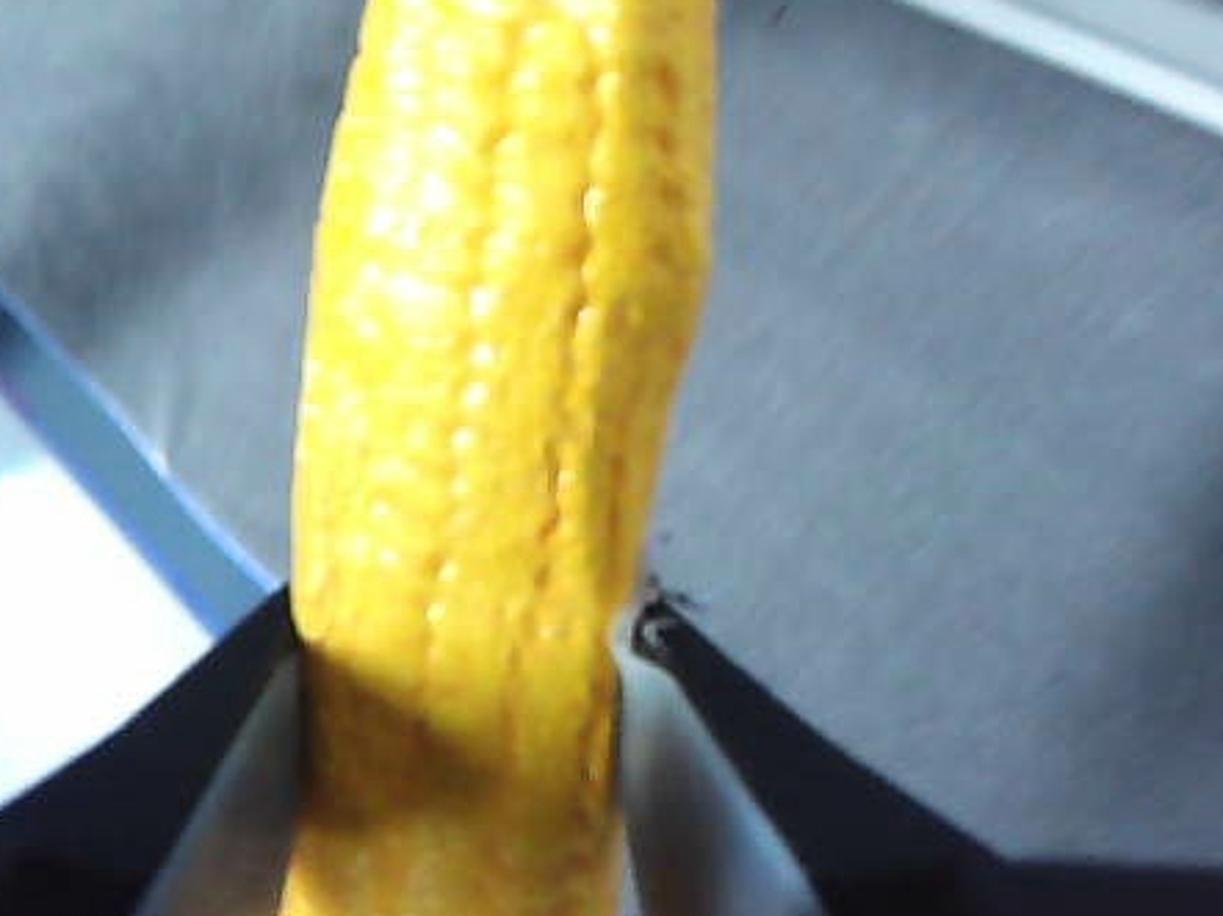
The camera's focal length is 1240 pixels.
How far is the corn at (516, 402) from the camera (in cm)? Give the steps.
True size ≈ 3.2 cm
Edge pixels: (304, 381), (667, 417)
Apparent size = √((667 − 304)² + (417 − 381)²) = 365 px
Depth = focal length × true size / apparent size = 1240 × 3.2 / 365 = 10.9 cm
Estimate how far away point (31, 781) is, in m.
0.426
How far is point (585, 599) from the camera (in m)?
0.108
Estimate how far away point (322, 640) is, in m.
0.113
